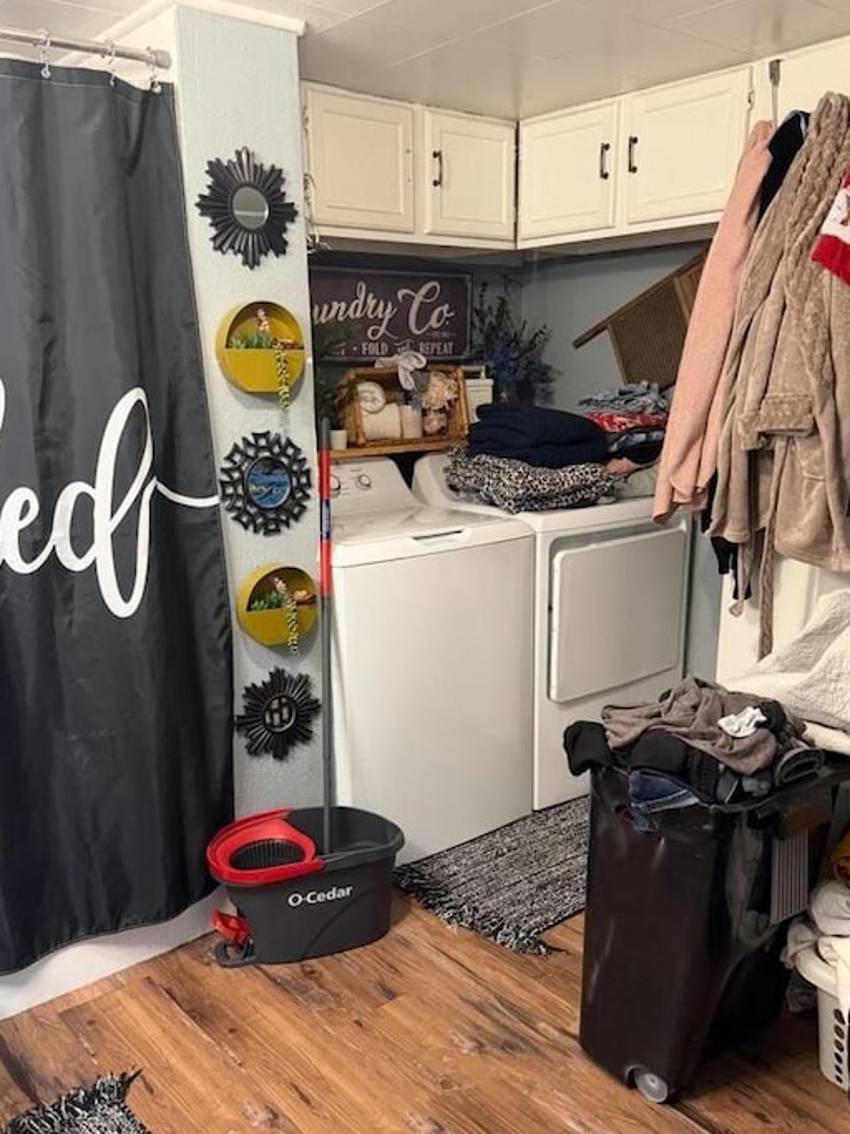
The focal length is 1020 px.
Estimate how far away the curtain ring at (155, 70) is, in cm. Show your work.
Edge pixels: (158, 48), (158, 93)
Real size ≈ 9.1 cm
Size in the image = 93 − 48 = 45 px
Distance = focal length × real size / size in the image = 1020 × 9.1 / 45 = 206.3 cm
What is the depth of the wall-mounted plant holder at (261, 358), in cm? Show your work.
Edge pixels: (260, 301), (260, 398)
Real size ≈ 22.1 cm
Size in the image = 398 − 301 = 97 px
Distance = focal length × real size / size in the image = 1020 × 22.1 / 97 = 232.4 cm
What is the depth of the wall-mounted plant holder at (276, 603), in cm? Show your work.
Edge pixels: (277, 565), (277, 651)
Real size ≈ 20.9 cm
Size in the image = 651 − 565 = 86 px
Distance = focal length × real size / size in the image = 1020 × 20.9 / 86 = 247.9 cm
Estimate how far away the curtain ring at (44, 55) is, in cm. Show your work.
Edge pixels: (44, 32), (45, 79)
Real size ≈ 9.0 cm
Size in the image = √((45 − 44)² + (79 − 32)²) = 47 px
Distance = focal length × real size / size in the image = 1020 × 9.0 / 47 = 195.3 cm
